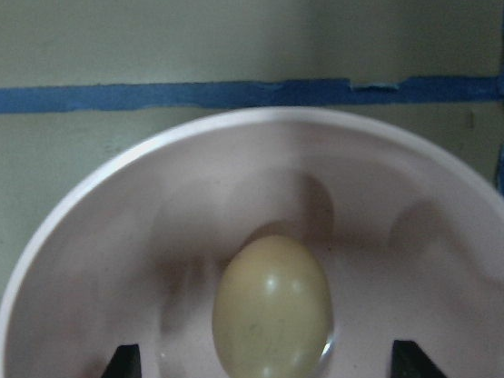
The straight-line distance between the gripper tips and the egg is 1 inch.
